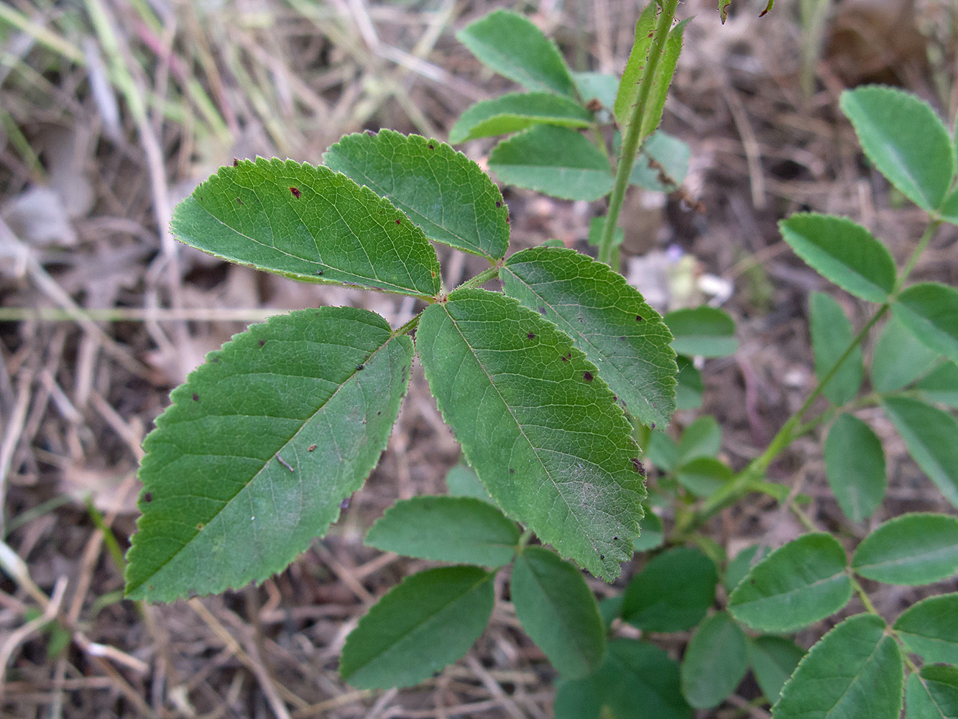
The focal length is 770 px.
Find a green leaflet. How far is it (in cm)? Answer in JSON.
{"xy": [264, 451], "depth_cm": 8.1}
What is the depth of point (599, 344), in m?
0.09
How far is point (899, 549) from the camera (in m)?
0.11
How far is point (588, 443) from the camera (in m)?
0.08
